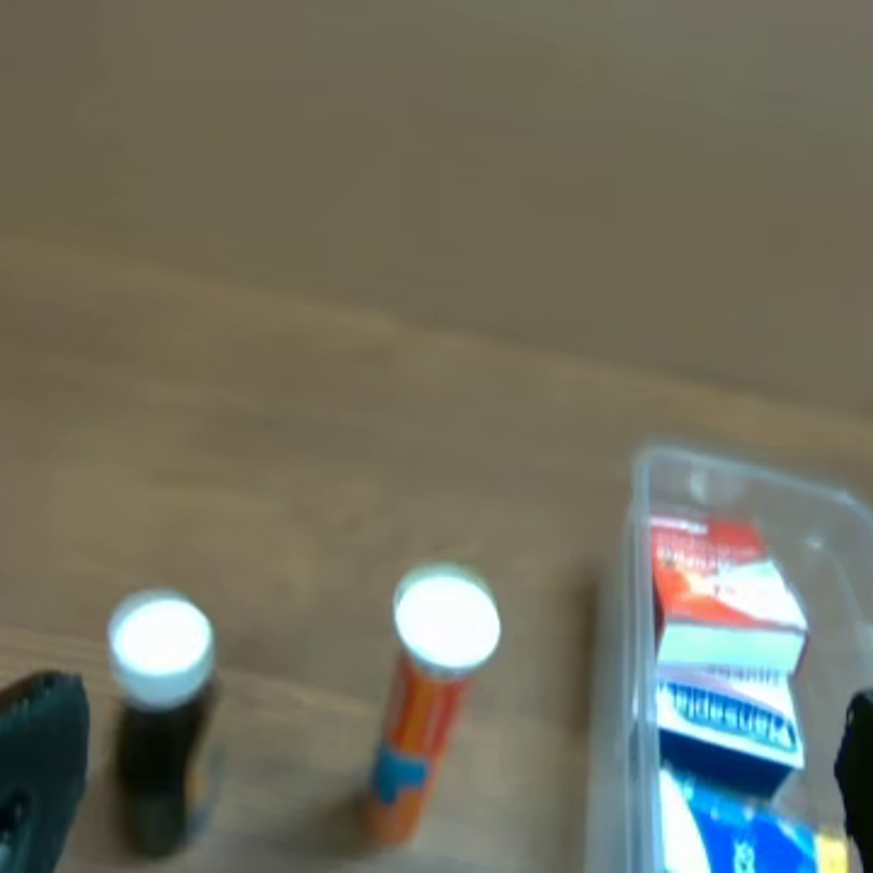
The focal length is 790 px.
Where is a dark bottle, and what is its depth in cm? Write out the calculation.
Pixel: (158, 629)
Opposite edges: (118, 725), (212, 721)
Size in the image = sqrt((212 - 118)^2 + (725 - 721)^2) = 94 px
Real size: about 3.2 cm
Distance from the camera = focal length * real size / size in the image = 790 * 3.2 / 94 = 26.9 cm
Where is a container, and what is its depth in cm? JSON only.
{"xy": [871, 651], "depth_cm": 38.9}
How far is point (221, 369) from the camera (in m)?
0.57
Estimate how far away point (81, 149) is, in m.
0.61
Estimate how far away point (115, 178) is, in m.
0.62
